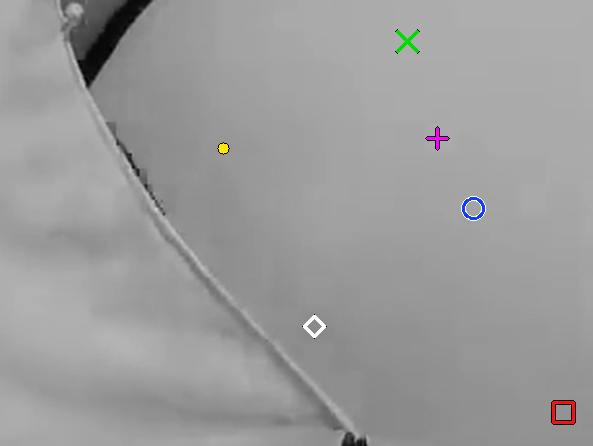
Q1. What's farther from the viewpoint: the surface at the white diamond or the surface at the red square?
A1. The surface at the white diamond.

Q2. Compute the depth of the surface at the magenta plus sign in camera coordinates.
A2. 0.568 meters.

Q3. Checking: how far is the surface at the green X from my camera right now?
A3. 0.620 meters.

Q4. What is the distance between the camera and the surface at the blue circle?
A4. 0.525 meters.

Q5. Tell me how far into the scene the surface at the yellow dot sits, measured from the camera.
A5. 0.766 meters.

